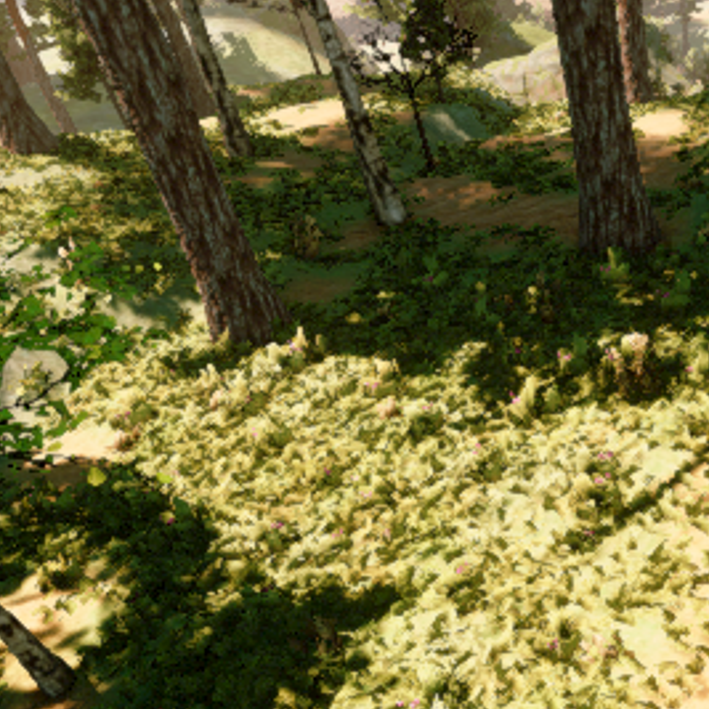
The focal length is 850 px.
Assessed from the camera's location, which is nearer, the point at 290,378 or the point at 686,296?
the point at 686,296

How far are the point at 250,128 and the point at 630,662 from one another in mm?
22586

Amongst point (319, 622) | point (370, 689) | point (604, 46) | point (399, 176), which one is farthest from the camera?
point (399, 176)

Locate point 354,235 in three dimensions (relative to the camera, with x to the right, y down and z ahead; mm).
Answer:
(193, -2392, 19259)

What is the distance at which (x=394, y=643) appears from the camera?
7.95 m

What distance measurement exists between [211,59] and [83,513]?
14.7 m

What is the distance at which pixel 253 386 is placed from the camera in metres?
13.8

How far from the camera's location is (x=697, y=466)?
8.72 meters

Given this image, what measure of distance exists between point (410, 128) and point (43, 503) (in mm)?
16639

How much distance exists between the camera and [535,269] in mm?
14682

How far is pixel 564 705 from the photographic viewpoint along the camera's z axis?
6519mm

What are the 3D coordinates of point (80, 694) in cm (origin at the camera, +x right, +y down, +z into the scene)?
(-268, 346, 888)

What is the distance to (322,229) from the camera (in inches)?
766

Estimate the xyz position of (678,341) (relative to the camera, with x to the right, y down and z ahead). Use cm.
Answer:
(436, -20, 1099)

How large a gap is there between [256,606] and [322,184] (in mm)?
14399

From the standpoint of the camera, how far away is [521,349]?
40.1 ft

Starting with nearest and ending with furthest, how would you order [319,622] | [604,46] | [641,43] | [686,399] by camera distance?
[319,622] → [686,399] → [604,46] → [641,43]

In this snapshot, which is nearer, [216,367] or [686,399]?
[686,399]

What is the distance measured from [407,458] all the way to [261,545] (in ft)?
6.89

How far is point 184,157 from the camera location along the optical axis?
550 inches

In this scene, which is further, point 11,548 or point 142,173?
point 142,173

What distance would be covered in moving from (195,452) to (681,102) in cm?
1939

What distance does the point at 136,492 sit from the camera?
11.6 meters
